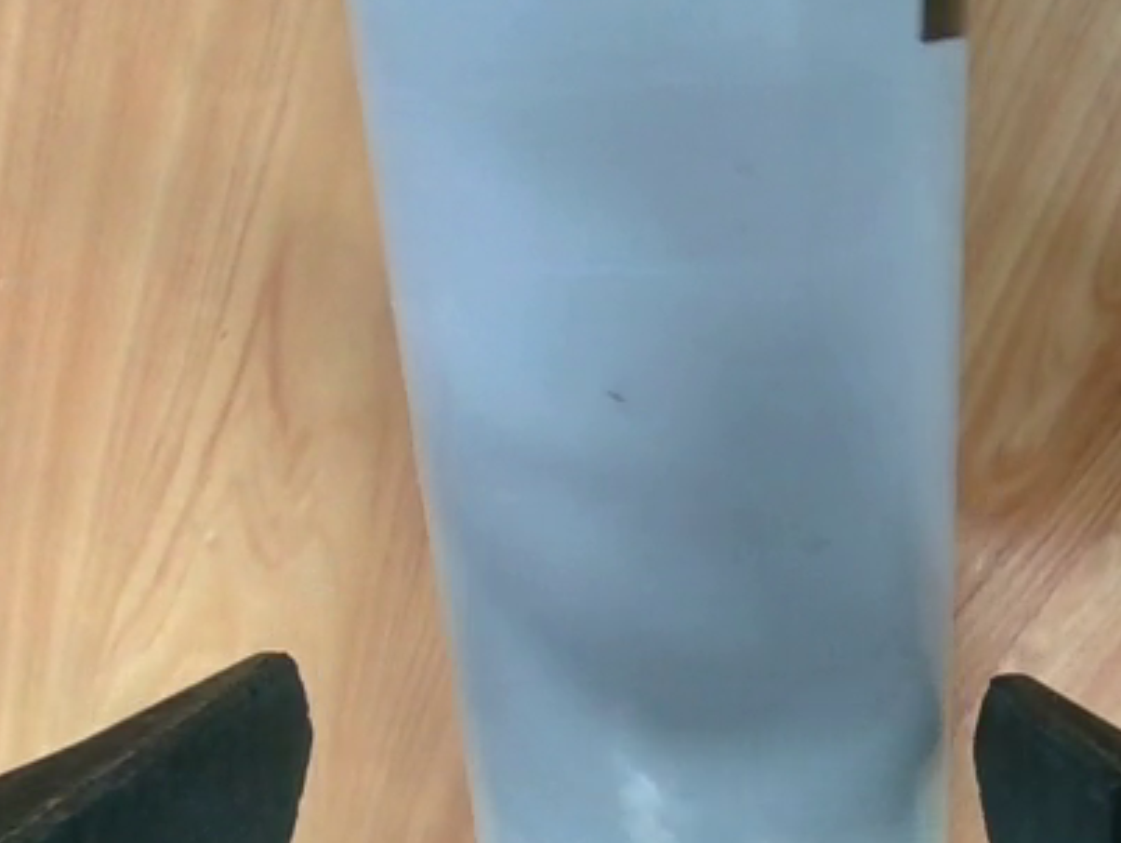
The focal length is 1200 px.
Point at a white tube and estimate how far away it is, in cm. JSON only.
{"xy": [667, 99], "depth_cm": 10.4}
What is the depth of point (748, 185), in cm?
10.7
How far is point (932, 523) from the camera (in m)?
0.13
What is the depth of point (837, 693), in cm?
12.9
